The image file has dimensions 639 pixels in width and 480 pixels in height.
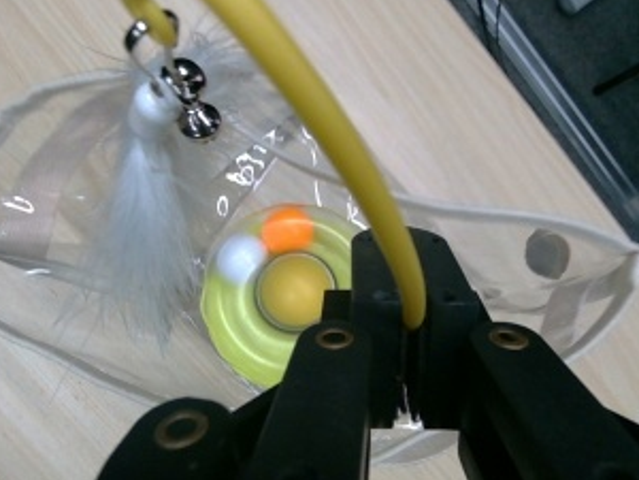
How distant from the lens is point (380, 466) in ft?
1.23

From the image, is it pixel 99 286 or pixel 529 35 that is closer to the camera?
pixel 99 286

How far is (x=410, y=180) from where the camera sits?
1.305 ft

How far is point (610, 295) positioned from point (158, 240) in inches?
11.61

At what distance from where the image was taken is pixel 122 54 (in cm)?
37.6

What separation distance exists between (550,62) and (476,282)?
1040 mm

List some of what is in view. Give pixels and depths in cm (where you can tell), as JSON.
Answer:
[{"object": "white ball", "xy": [239, 257]}, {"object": "thin yellow wand", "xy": [331, 118]}, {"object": "white feather", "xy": [143, 214], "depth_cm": 35.0}]

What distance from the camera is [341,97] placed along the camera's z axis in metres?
0.40

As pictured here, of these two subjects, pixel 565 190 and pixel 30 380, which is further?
pixel 565 190

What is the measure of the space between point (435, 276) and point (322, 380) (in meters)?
0.03

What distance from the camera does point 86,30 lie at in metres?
0.37

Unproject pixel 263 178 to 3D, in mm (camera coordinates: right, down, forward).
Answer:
(-44, -50, 376)

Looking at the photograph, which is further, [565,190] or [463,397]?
[565,190]

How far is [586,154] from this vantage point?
116.6 cm

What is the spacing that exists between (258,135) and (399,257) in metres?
0.32

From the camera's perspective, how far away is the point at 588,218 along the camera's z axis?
1.408 feet

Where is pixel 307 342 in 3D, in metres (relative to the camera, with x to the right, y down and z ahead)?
(-0.002, 0.016, 0.073)

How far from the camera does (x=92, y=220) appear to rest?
358mm
